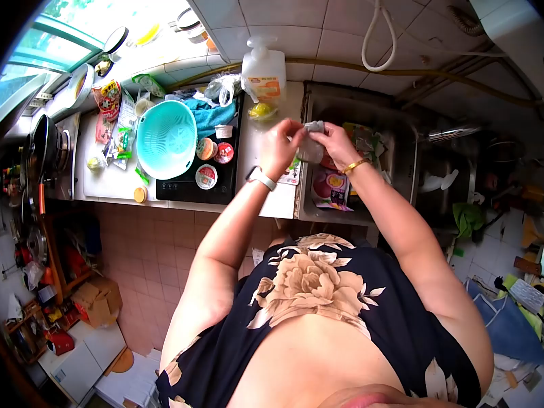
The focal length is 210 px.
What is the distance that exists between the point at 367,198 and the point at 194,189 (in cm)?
50.2

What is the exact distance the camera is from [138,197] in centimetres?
66.1

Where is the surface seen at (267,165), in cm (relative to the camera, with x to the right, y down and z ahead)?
(-0.9, -7.7, 41.3)

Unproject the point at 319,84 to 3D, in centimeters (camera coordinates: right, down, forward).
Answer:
(14.5, -38.8, 58.3)

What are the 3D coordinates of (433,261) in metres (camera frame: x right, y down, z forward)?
(0.265, 0.092, 0.259)

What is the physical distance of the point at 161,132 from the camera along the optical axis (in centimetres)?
58.2

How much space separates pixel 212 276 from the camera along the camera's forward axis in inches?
12.56

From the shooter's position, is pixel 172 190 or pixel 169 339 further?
pixel 172 190

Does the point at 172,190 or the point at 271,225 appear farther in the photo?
the point at 271,225

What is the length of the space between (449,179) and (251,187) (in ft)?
2.125

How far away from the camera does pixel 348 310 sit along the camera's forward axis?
0.217 metres

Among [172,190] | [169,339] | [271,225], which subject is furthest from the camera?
[271,225]

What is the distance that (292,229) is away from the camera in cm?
133.0

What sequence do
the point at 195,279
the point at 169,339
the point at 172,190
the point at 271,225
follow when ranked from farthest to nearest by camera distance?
the point at 271,225 → the point at 172,190 → the point at 195,279 → the point at 169,339

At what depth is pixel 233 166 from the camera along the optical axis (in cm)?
59.4

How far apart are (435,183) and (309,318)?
2.141ft

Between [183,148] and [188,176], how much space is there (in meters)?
0.100

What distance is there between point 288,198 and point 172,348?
52.7 cm

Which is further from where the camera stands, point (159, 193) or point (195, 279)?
point (159, 193)

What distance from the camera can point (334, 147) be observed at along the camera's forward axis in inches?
15.88

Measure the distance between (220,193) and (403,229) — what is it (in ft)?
1.640

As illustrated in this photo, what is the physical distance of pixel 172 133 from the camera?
59.8 cm

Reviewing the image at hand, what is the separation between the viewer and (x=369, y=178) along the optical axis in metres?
0.373
